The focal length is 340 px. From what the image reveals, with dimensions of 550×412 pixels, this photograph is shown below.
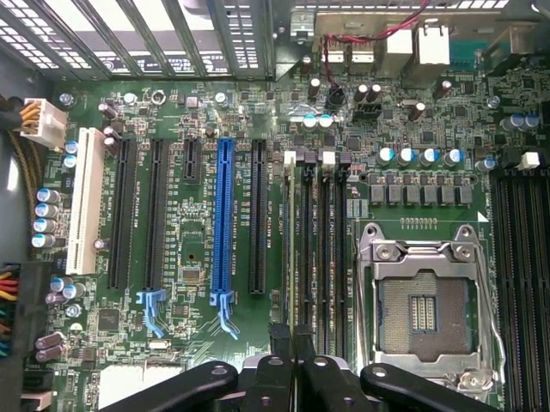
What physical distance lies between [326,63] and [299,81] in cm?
2.2

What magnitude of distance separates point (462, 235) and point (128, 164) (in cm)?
20.5

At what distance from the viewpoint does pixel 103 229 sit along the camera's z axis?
8.05 inches

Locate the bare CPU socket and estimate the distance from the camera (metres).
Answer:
(427, 313), 0.192 metres

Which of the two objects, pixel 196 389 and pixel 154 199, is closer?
pixel 196 389

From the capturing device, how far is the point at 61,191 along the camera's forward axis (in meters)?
0.205

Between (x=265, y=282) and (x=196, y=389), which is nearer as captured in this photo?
(x=196, y=389)

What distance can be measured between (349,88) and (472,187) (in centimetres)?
9.7

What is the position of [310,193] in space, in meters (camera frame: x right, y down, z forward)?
(0.022, -0.010, 0.203)

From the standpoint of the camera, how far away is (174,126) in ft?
0.699

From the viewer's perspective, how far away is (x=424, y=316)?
19.2 centimetres

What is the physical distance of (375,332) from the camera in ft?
0.623

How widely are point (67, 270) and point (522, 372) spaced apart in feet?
0.852

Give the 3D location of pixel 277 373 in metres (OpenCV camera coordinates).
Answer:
(0.001, 0.045, 0.093)

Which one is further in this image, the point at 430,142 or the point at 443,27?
the point at 430,142

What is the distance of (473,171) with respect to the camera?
205mm

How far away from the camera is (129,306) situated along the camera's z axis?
19.8 cm

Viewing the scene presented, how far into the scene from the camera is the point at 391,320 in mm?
191
